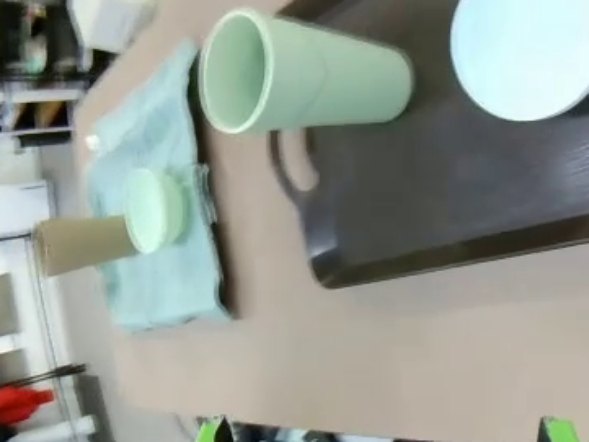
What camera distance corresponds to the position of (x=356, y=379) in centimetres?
58.8

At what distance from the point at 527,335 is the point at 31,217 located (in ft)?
14.71

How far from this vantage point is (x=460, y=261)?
44.3 cm

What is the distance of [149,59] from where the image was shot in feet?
2.88

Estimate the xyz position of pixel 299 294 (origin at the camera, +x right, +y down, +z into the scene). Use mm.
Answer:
(5, 80, 646)

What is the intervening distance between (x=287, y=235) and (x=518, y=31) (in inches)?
14.09

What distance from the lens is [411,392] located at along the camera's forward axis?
1.743 feet

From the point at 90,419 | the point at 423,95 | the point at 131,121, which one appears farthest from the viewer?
the point at 90,419

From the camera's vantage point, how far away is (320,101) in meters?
0.42

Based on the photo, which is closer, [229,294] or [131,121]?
[229,294]

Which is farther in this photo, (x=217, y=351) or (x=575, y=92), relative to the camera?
(x=217, y=351)

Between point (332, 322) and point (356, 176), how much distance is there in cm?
15.8

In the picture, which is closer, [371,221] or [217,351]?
[371,221]

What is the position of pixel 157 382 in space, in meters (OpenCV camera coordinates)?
(-0.239, 0.269, 0.969)

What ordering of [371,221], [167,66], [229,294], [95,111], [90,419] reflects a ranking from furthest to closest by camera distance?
[90,419] > [95,111] > [167,66] > [229,294] > [371,221]

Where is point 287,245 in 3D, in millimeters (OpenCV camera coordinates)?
(-8, 27, 650)

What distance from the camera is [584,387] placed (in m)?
0.40

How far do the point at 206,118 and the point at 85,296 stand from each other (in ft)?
11.44

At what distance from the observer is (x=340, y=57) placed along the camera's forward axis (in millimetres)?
427

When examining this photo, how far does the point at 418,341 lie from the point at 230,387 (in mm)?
352

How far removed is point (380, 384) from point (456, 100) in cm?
28.1

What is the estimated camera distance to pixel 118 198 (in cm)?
98.9

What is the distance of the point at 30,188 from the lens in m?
4.33
